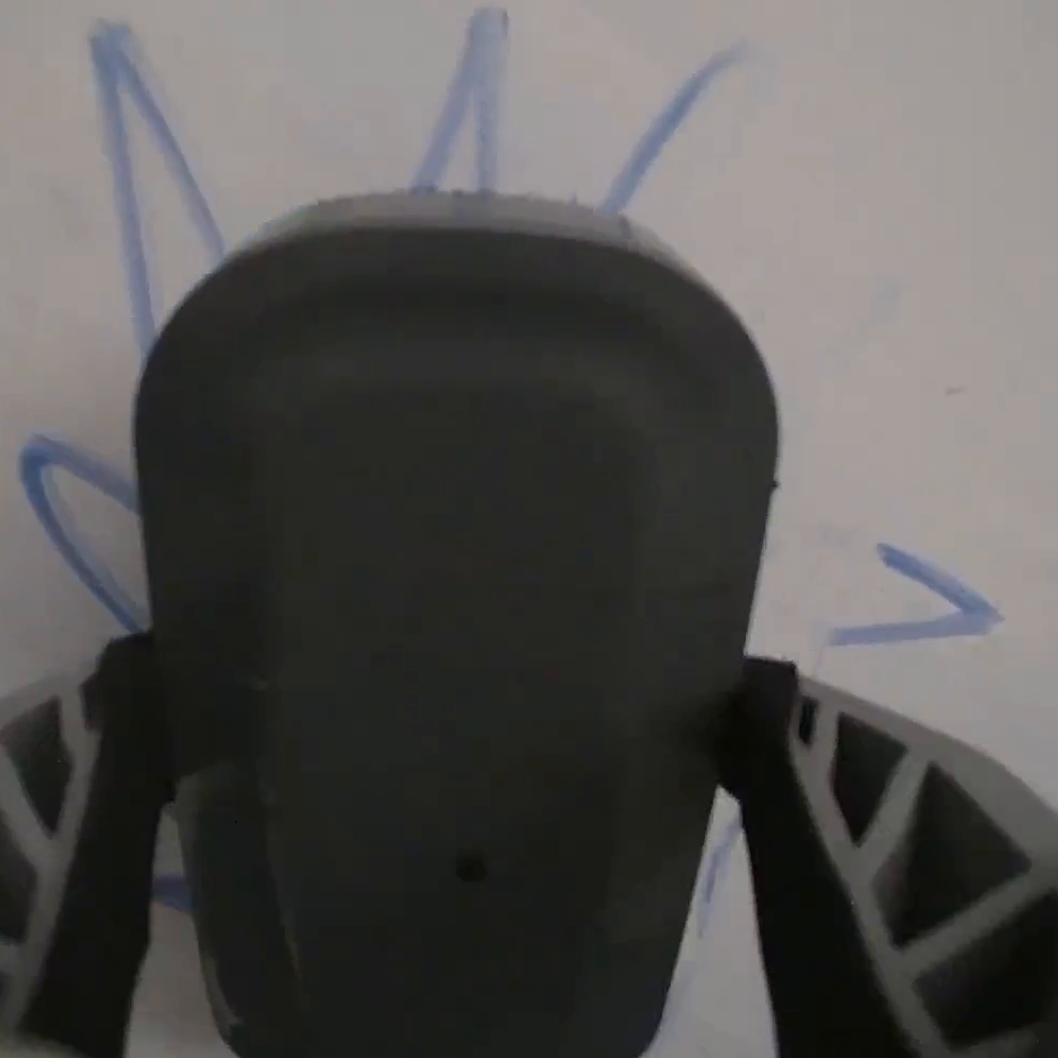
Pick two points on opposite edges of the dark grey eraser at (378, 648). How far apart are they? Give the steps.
True size ≈ 6.0 cm
Endpoints: (155, 648), (743, 648)
Size in the image = 743 - 155 = 588 px
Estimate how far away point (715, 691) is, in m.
0.11
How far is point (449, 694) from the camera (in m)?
0.10
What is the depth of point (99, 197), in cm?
13.5
